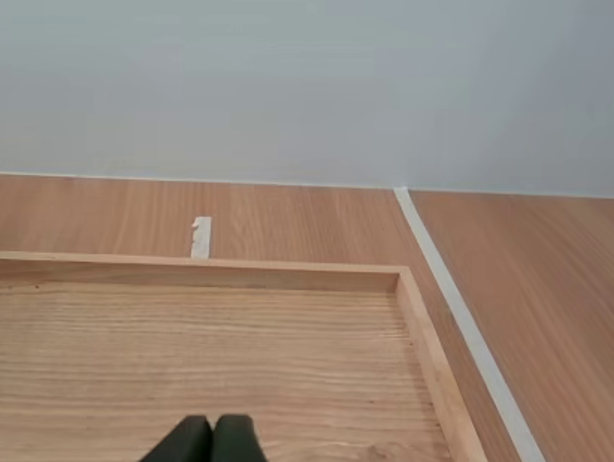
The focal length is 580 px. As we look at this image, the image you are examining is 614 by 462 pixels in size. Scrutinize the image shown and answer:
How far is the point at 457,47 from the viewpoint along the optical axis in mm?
452

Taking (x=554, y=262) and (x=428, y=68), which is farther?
(x=428, y=68)

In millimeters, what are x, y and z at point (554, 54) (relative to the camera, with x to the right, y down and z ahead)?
(189, -134, 463)

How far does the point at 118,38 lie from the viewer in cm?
42.3

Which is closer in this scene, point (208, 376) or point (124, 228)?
point (208, 376)

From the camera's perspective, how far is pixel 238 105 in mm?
457

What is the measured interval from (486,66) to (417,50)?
57 millimetres

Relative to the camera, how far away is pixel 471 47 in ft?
1.488

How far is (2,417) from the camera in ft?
0.812

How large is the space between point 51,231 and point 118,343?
141 millimetres

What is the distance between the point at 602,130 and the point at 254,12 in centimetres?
30.2

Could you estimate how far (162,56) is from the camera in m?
0.433

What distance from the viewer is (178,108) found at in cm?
45.4

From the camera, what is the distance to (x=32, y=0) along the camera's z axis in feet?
1.329

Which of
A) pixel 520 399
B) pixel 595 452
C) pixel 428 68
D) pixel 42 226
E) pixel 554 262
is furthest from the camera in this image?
pixel 428 68

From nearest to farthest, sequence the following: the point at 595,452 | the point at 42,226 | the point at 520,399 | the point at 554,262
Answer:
the point at 595,452
the point at 520,399
the point at 42,226
the point at 554,262

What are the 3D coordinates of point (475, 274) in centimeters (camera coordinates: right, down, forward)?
(11.6, 3.0, 40.4)

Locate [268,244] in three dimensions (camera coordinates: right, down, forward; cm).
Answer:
(-2.8, 1.0, 41.1)

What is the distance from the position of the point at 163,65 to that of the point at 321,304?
222 millimetres

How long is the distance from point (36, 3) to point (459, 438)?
15.29 inches

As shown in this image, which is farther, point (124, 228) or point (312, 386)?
point (124, 228)

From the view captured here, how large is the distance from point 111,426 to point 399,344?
15.8 cm

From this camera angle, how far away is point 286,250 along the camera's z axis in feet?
1.336
